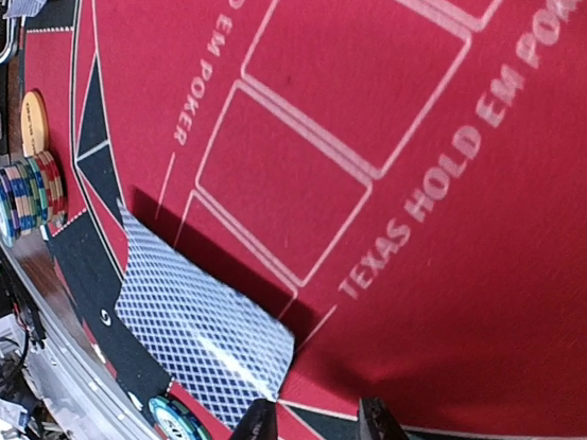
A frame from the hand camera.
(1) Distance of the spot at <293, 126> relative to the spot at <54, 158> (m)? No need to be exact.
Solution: 0.16 meters
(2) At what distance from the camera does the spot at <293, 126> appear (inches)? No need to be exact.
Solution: 3 inches
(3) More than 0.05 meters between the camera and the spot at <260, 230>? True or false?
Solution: true
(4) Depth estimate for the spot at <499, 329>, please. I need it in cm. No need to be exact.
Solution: 7 centimeters
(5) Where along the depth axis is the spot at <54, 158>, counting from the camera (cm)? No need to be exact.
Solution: 17 centimeters
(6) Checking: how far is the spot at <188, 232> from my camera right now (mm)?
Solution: 116 millimeters
